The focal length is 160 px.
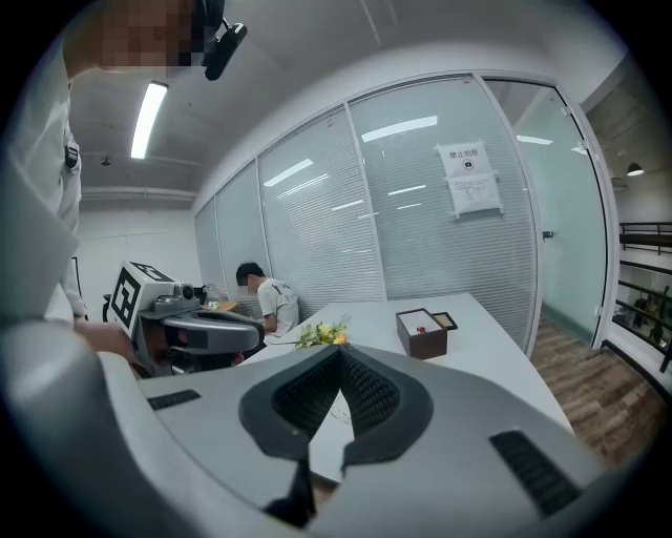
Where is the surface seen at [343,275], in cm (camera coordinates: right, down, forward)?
(3.2, 6.7, 123.2)

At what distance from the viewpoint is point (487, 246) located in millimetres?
795

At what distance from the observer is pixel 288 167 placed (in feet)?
4.388

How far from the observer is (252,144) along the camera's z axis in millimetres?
1532

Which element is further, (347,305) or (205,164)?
(205,164)

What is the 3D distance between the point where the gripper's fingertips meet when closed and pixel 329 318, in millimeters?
886

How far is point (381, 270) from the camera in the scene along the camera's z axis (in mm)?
1089

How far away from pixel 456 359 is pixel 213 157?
3653 millimetres

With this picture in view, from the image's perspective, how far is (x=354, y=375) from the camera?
8.0 centimetres

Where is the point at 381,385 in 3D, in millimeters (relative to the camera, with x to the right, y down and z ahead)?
(19, 53, 61)

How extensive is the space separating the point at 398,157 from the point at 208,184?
297.1 cm

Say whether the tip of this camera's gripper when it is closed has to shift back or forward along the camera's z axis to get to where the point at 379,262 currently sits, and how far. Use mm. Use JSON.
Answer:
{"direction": "forward", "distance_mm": 985}

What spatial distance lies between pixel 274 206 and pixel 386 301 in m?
1.347

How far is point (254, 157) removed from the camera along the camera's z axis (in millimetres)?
1508

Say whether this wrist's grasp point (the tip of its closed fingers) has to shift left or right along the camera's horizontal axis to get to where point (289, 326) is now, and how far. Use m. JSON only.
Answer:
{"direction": "left", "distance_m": 0.385}

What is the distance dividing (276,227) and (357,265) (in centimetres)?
89.3

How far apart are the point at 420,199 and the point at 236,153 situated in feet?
7.723

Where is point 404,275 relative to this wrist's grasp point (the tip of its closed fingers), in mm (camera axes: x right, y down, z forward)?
(452, 6, 937)

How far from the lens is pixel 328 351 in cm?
9.4

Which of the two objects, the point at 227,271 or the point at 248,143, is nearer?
the point at 248,143

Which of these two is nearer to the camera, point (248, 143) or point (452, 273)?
point (452, 273)

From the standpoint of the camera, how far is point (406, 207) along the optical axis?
0.978 m

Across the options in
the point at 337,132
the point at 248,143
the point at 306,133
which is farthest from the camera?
the point at 248,143

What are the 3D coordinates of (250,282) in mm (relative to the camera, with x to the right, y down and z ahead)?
(-735, 123, 1205)

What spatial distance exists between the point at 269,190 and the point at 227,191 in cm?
96.2

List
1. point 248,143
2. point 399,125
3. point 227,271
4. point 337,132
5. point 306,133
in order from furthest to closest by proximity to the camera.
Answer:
point 227,271 → point 248,143 → point 306,133 → point 337,132 → point 399,125

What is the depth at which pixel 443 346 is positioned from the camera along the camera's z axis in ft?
1.398
